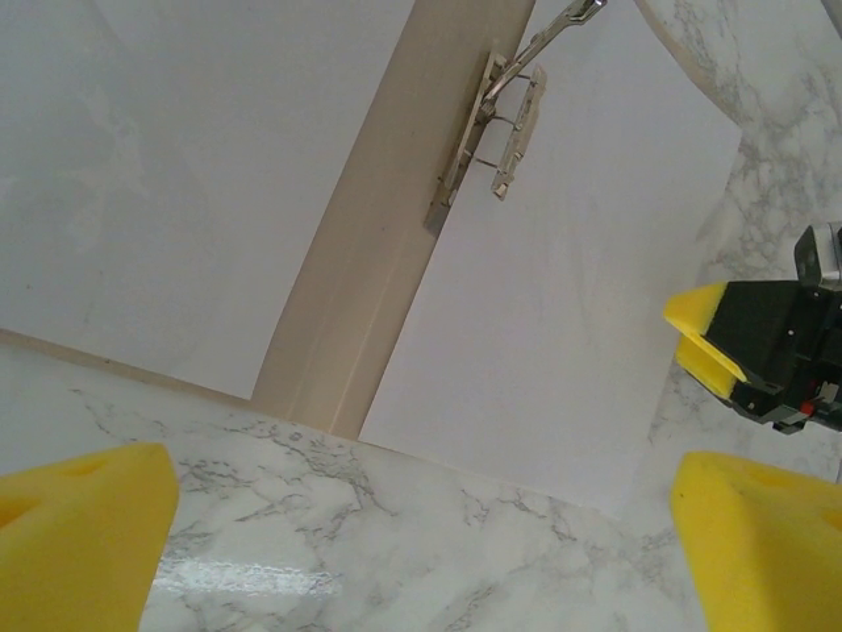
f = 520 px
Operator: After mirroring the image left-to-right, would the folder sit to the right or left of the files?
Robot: Right
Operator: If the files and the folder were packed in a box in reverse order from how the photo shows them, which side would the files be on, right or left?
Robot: Left
